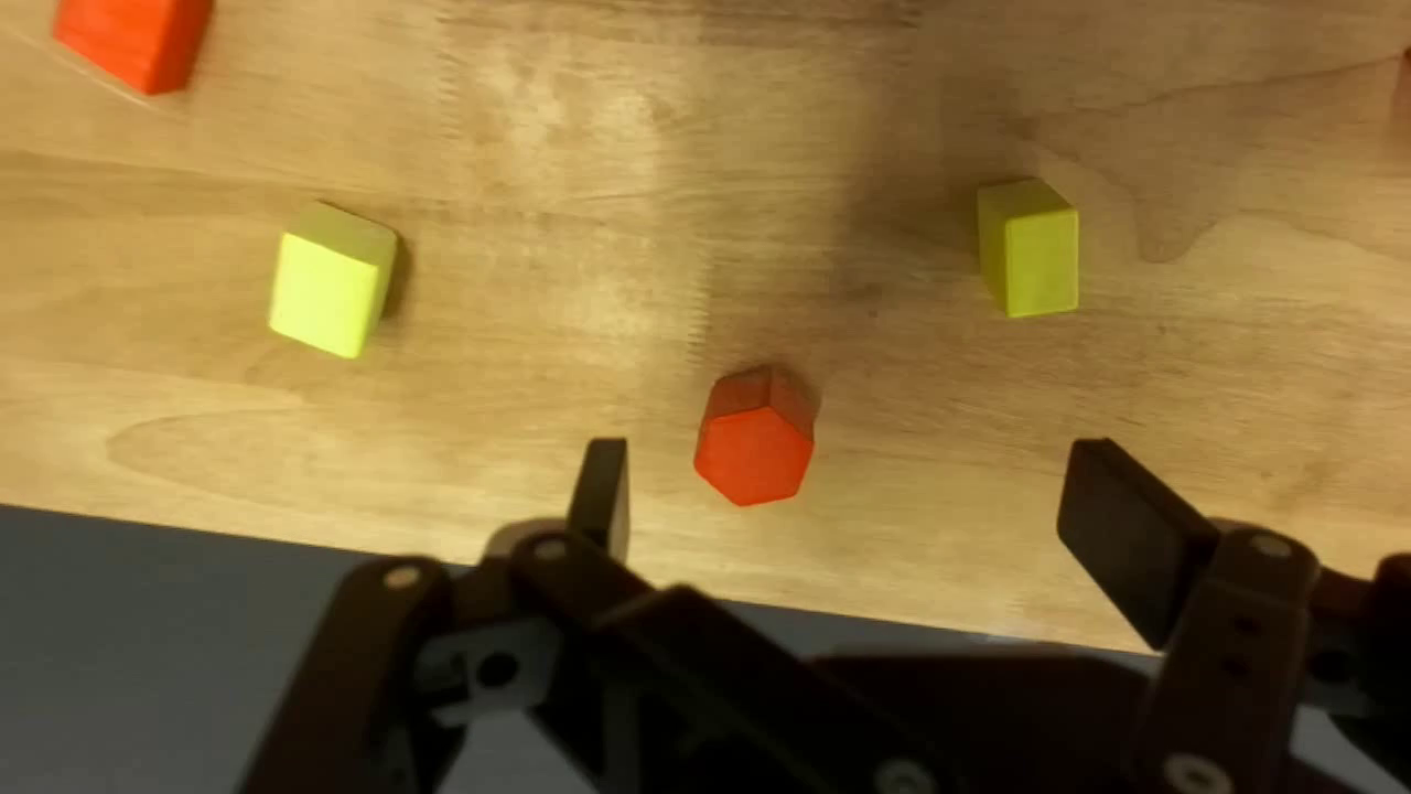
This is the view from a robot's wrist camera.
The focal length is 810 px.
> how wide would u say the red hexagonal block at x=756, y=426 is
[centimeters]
3 cm
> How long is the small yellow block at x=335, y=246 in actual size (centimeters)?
4 cm
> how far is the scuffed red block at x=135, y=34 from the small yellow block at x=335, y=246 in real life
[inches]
3 in
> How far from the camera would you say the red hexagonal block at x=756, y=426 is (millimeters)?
247 mm
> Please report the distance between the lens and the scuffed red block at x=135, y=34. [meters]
0.22 m
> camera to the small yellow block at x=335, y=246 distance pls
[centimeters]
24 cm
